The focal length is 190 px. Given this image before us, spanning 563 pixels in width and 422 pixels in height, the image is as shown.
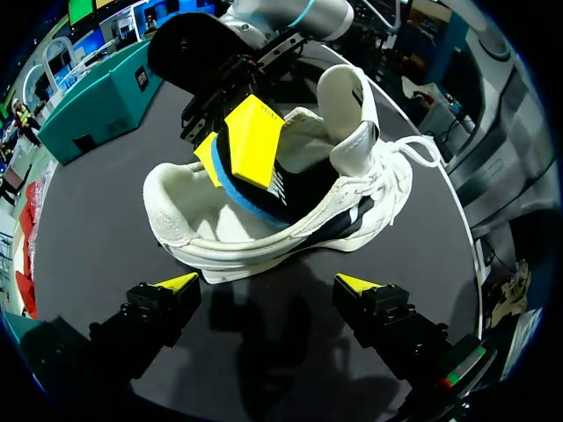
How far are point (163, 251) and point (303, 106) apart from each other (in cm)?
32.7

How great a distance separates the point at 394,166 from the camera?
0.556ft

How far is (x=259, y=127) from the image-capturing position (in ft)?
0.26

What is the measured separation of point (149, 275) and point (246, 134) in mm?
197

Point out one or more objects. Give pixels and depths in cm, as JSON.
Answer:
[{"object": "insole", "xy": [246, 201], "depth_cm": 8.7}, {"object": "sneaker", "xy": [220, 250], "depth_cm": 10.8}]

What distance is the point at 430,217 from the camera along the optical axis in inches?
8.79

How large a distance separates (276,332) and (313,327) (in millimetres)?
38

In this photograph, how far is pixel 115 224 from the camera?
19.2 cm

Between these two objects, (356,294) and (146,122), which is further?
(146,122)

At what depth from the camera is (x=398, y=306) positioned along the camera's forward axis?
6.3 cm

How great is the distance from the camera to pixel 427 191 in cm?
24.6

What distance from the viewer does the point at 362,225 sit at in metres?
0.16

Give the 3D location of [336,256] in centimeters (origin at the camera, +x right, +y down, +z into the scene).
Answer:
(6.9, 5.2, 19.5)

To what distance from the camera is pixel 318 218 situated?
105 mm

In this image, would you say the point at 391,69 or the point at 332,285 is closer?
the point at 332,285

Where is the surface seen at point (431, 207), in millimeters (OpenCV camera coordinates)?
(267, -4, 232)

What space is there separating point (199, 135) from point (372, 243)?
8.69 inches

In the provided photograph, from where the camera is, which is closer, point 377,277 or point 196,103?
point 196,103
